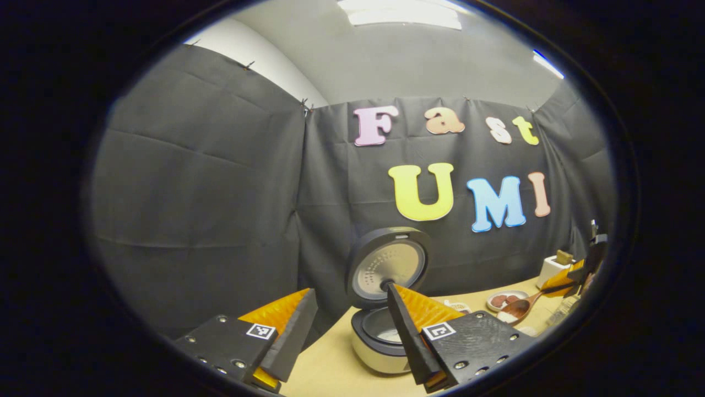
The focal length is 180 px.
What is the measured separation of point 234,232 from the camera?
604mm

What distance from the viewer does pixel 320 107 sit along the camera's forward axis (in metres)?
1.202

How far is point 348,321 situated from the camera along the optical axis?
0.536m

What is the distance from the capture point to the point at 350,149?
3.410ft

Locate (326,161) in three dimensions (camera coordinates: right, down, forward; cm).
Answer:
(-16.0, -27.0, 105.6)

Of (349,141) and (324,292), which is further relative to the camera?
(349,141)

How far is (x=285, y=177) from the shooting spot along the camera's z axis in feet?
3.152

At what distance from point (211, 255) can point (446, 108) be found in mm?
1604

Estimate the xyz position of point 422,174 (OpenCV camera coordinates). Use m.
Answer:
(0.384, -0.159, 0.893)

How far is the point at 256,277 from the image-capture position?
2.126ft

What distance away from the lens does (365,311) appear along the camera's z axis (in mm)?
389

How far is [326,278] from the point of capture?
909 mm

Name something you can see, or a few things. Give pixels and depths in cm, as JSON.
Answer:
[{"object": "lid-up white rice cooker", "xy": [380, 308], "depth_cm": 38.2}]

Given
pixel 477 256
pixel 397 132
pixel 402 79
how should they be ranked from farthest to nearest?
pixel 402 79
pixel 397 132
pixel 477 256

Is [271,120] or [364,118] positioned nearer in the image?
[271,120]

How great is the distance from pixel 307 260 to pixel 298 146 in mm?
839

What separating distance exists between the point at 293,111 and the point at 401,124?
780mm

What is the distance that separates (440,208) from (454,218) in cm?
10.2
